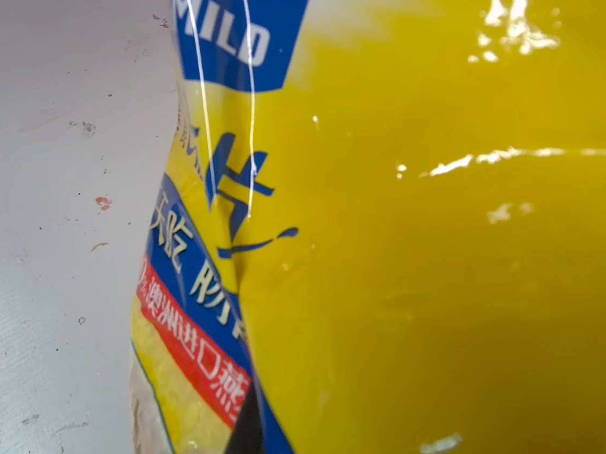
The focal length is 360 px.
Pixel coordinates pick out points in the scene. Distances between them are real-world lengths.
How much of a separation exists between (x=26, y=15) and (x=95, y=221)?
238 mm

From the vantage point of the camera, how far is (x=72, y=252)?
27.0 cm

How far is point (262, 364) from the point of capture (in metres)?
0.088

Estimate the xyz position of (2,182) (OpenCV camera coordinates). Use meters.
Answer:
(-0.240, -0.033, 0.276)

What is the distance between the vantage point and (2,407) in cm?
22.8

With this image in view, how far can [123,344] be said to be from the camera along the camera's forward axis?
256mm

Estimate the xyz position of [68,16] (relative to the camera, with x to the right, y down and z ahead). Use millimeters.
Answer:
(-248, -206, 351)

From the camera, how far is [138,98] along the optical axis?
333 millimetres

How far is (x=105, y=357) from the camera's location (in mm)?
251

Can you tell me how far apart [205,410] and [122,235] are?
227mm

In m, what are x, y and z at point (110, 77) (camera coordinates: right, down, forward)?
(-0.189, -0.136, 0.334)

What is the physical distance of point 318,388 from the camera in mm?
86

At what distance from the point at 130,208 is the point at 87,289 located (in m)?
0.065

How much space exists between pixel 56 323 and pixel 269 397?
237 millimetres

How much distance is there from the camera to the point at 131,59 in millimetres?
347

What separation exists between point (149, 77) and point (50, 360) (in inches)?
9.61

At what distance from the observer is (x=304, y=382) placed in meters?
0.086
